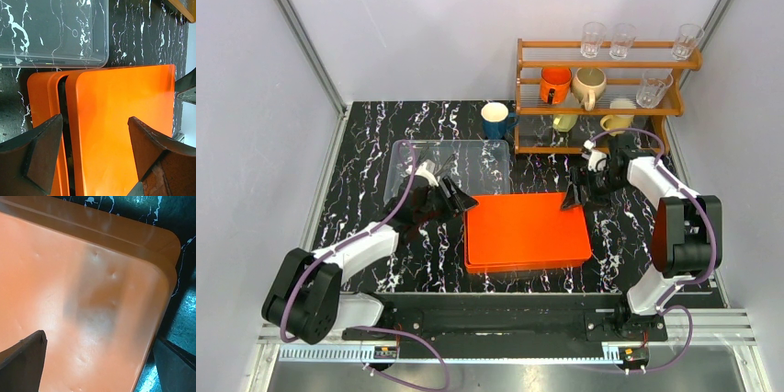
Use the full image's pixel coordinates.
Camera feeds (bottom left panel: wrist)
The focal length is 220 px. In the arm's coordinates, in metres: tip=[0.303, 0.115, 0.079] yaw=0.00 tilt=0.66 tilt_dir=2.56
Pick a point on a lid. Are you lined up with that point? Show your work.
Lid: at (49, 299)
Spot straight below the gripper: (102, 335)
Gap right in the image ≈ -0.046 m
Gap up in the image ≈ 0.018 m
Image right, in the arm's axes = (cos(yaw), sin(yaw)) = (cos(0.00), sin(0.00)) = (1.000, 0.000)
Image up, in the arm's axes = (-sin(yaw), cos(yaw)) = (0.000, 1.000)
Move = gap right × image right + gap up × image up = -0.046 × (1.000, 0.000) + 0.018 × (0.000, 1.000) = (-0.046, 0.018) m
New position = tip + move = (0.303, 0.115) + (-0.046, 0.018) = (0.257, 0.133) m
Length of the move = √((-0.046)² + 0.018²) = 0.049 m
Lined up (within 0.02 m)? 0.049 ≥ 0.02, so no
